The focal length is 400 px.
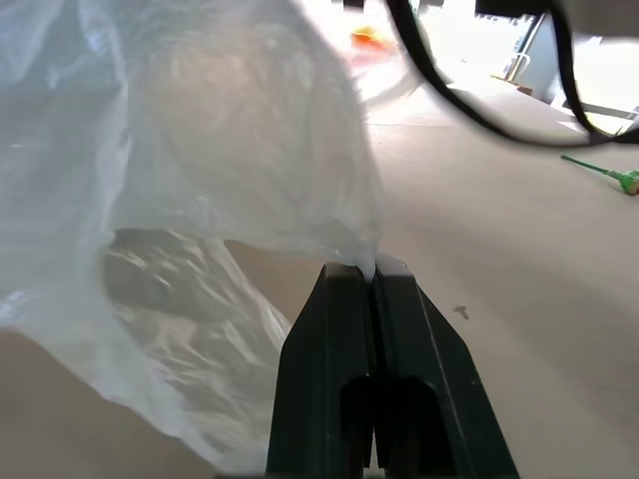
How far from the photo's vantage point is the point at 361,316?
0.232 feet

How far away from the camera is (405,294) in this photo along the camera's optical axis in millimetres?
74

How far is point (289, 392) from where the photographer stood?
0.06m

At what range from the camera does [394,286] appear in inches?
3.00

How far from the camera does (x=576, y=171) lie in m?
0.37

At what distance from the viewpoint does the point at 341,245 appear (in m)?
0.09

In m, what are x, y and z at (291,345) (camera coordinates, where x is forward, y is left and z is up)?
(0.069, 0.005, -0.019)

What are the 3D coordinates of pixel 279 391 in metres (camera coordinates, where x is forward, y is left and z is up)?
(0.063, 0.007, -0.024)

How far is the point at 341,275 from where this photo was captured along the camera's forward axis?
0.262 feet

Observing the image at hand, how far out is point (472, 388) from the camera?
6.2 cm

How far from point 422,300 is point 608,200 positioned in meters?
0.34

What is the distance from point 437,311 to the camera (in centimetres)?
7.2

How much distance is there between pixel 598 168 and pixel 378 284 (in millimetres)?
416

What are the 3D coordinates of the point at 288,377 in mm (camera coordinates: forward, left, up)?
(64, 5, -22)
